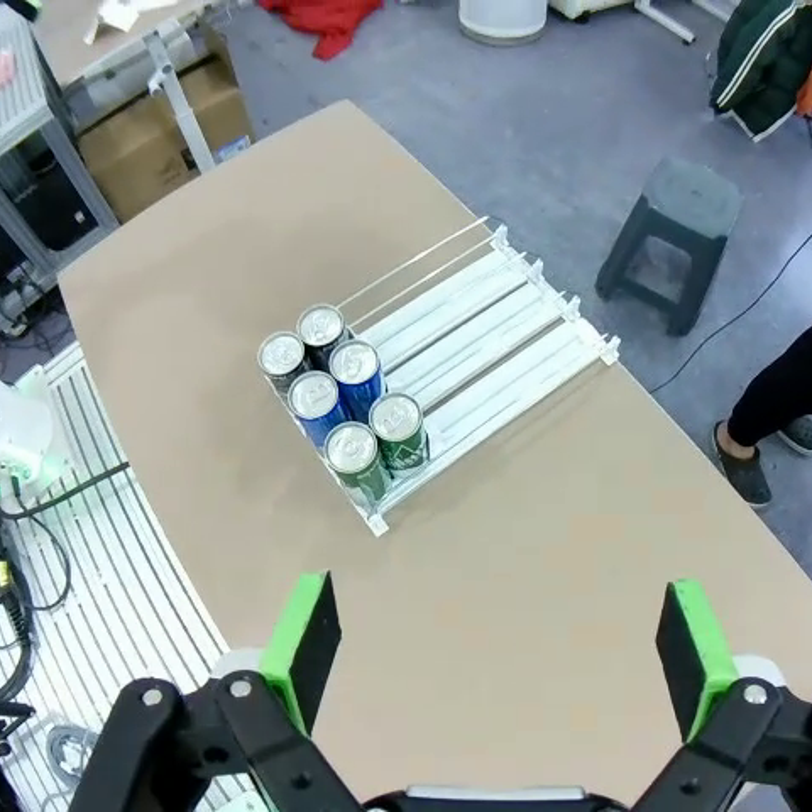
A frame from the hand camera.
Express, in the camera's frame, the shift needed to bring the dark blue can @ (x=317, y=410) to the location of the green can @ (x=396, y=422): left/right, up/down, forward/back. right 3.2 inches / down 0.5 inches / back 0.0 inches
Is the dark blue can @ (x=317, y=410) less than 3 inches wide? yes
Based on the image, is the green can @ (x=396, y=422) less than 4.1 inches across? yes
